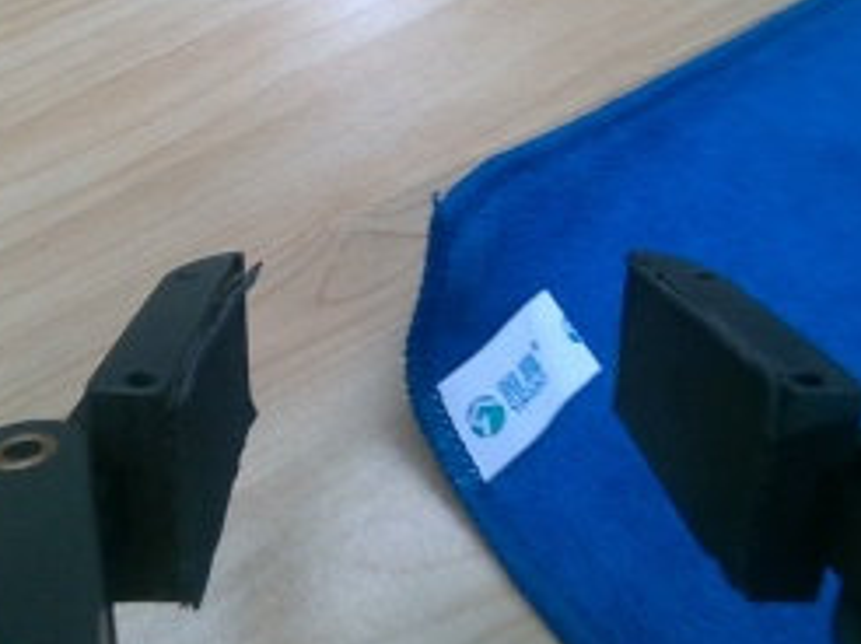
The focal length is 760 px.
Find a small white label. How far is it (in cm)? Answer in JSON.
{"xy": [519, 379], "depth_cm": 15.5}
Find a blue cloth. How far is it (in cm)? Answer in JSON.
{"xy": [855, 159], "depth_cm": 19.0}
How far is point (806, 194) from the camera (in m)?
0.18
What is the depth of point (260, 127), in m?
0.20
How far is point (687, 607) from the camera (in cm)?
13.5
